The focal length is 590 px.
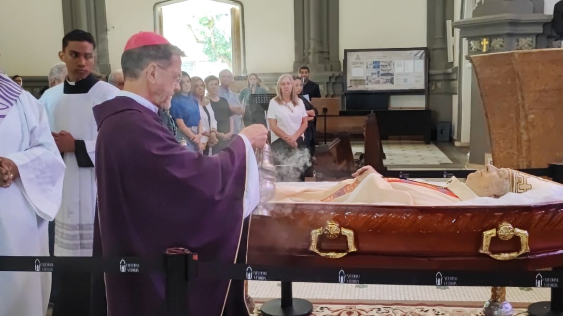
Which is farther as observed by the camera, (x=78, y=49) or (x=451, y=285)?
(x=78, y=49)

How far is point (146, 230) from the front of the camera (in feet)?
6.58

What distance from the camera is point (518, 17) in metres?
6.28

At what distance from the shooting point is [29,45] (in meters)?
14.9

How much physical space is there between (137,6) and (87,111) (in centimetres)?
1216

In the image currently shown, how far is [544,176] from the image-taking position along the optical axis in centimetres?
339

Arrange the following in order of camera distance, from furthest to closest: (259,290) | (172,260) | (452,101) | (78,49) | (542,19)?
(452,101)
(542,19)
(259,290)
(78,49)
(172,260)

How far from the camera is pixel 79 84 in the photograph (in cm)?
329

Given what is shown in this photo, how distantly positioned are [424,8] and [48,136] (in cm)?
1244

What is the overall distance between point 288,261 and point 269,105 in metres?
3.53

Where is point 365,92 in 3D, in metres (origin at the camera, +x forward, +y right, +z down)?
(13.87, 2.00, -1.55)

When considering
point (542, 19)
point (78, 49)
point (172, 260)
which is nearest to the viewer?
point (172, 260)

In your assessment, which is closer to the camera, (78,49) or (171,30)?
(78,49)

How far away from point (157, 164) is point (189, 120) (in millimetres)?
3669

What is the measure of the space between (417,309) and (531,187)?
1282 mm

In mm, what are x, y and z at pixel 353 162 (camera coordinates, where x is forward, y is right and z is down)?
(6751, 834, 51)

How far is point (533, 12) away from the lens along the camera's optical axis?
6390 mm

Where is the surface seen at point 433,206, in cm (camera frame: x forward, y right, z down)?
(226, 59, 19)

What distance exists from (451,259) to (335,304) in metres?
1.55

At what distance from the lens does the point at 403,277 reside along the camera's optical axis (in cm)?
177

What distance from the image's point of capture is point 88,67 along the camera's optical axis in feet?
10.9

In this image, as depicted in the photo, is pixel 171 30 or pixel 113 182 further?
pixel 171 30

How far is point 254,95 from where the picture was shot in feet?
26.6
